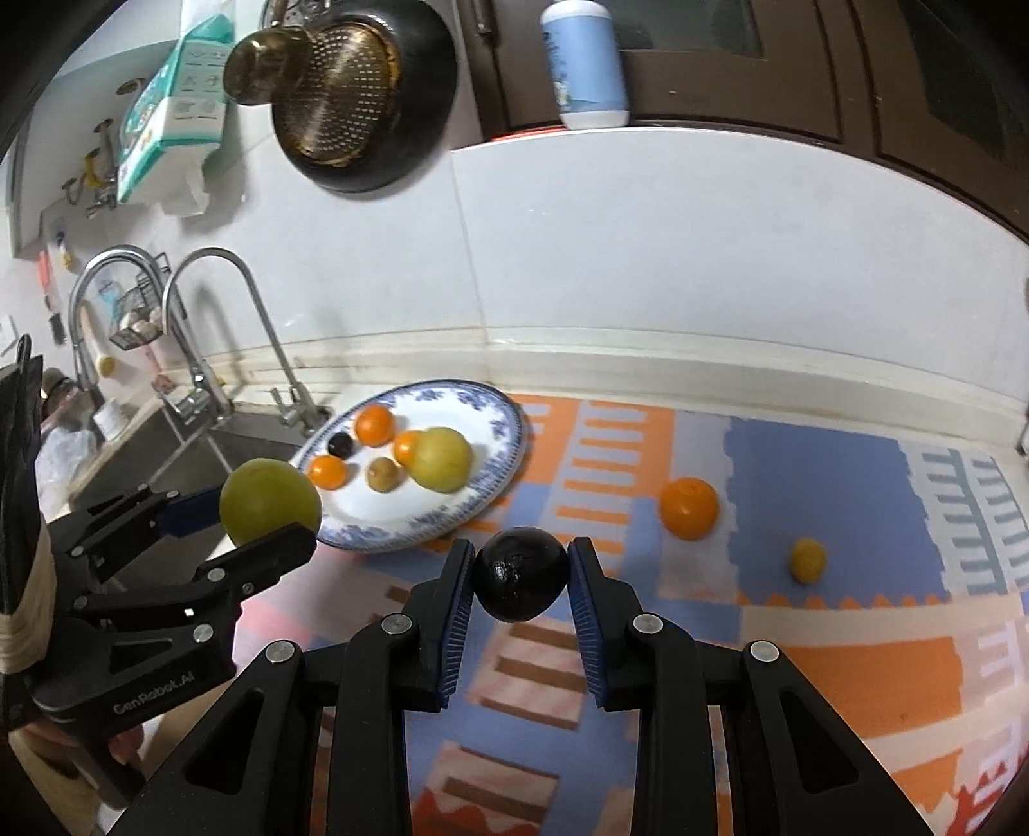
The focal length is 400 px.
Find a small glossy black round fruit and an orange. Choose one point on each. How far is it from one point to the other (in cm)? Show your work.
Small glossy black round fruit: pixel (519, 573), depth ≈ 10.5 cm
Orange: pixel (687, 503), depth ≈ 22.4 cm
Difference in the image plane ≈ 10.2 cm
Depth difference = 22.4 - 10.5 = 11.9 cm
Straight-line distance = √(difference in the image plane² + depth difference²) = √(10.2² + 11.9²) = 15.7 cm
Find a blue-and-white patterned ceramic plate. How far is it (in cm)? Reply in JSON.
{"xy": [366, 521], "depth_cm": 28.7}
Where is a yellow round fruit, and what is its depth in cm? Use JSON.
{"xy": [265, 494], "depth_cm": 13.6}
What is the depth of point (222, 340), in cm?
56.5
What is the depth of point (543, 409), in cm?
36.6
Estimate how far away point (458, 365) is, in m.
0.420
